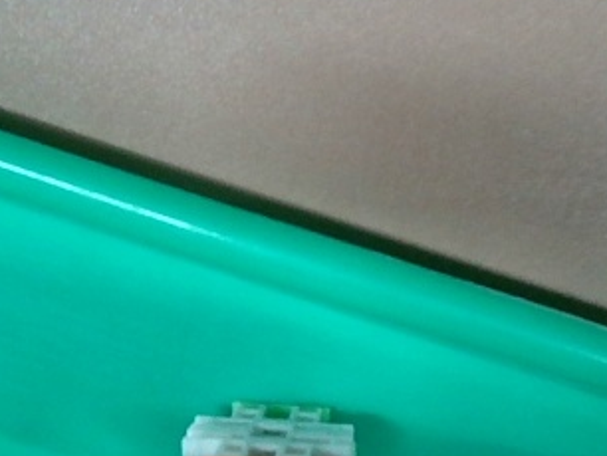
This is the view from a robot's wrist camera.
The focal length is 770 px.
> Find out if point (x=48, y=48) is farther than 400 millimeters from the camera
Nope
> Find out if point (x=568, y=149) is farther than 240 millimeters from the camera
Nope
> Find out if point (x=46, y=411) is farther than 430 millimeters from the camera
Nope
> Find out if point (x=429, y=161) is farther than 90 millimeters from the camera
Yep
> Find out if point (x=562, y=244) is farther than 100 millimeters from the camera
Yep
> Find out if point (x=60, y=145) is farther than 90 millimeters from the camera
Yep
